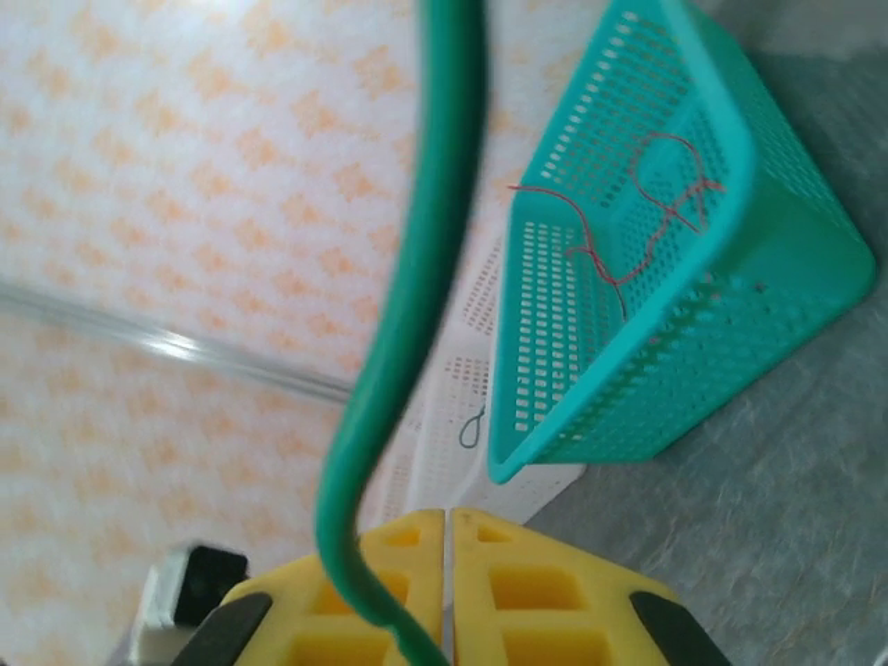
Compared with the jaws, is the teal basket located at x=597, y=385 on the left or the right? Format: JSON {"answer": "right"}
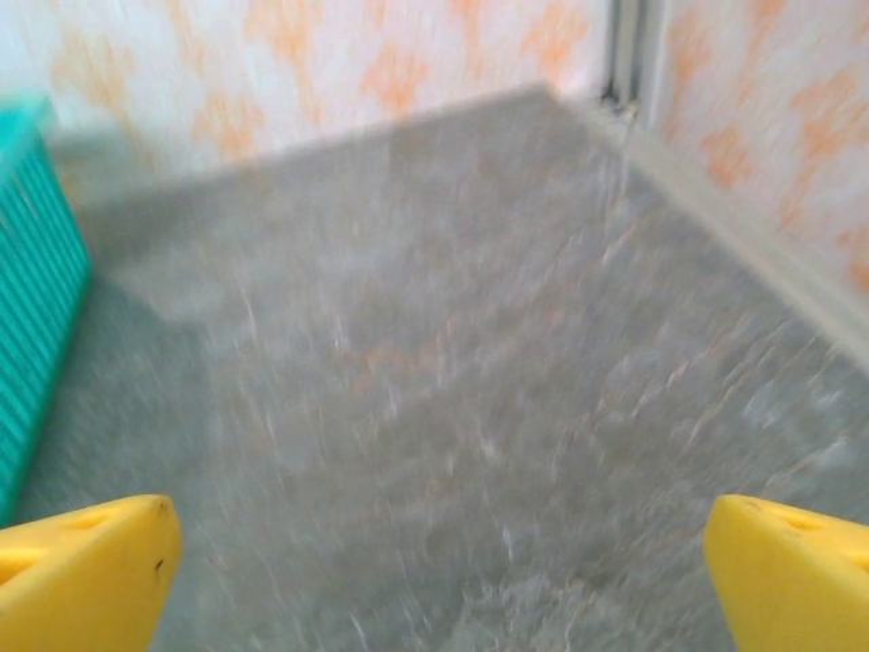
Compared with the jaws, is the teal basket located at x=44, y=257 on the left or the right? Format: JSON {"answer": "left"}
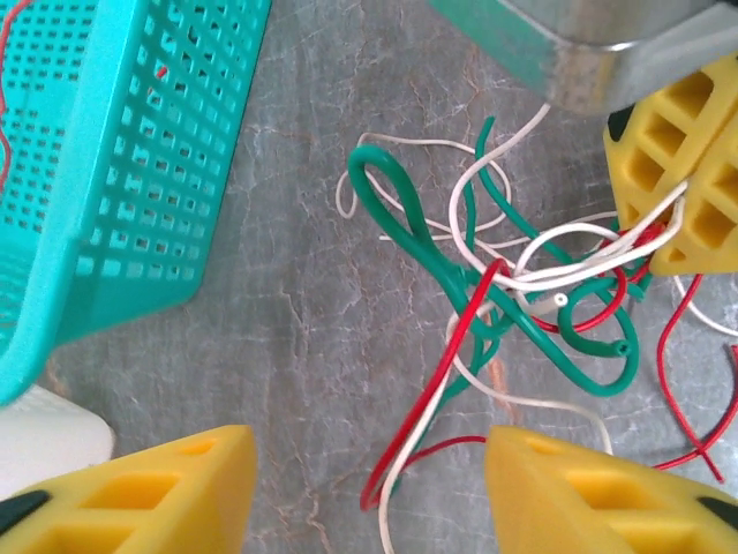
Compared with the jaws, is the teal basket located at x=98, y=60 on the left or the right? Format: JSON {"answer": "left"}
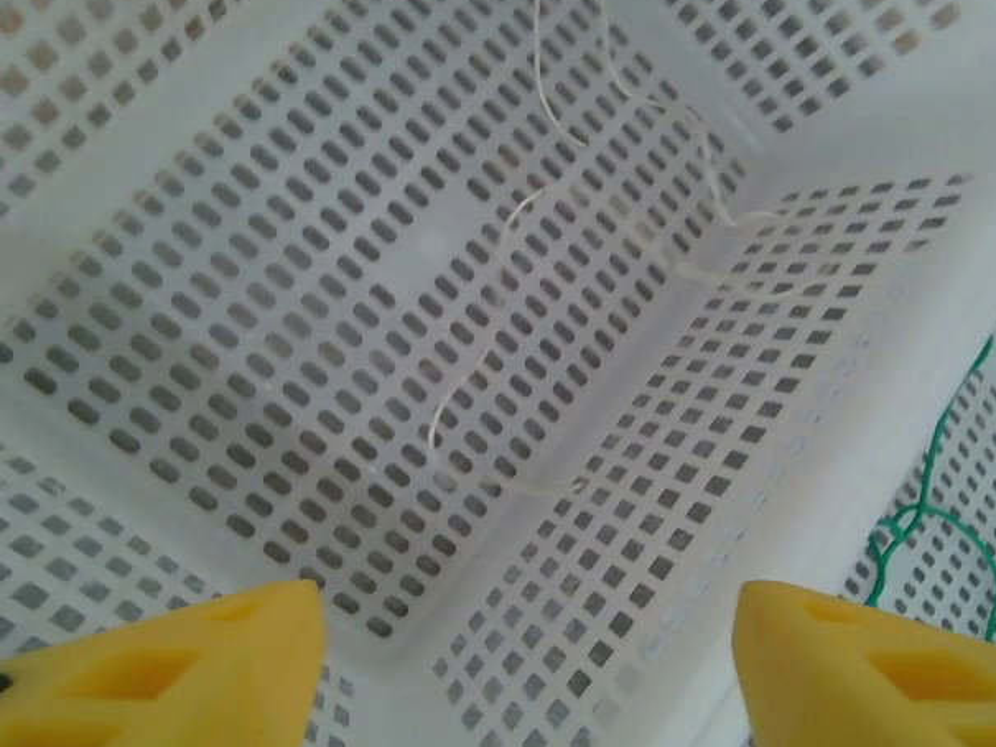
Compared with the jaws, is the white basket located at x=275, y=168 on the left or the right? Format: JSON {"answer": "left"}
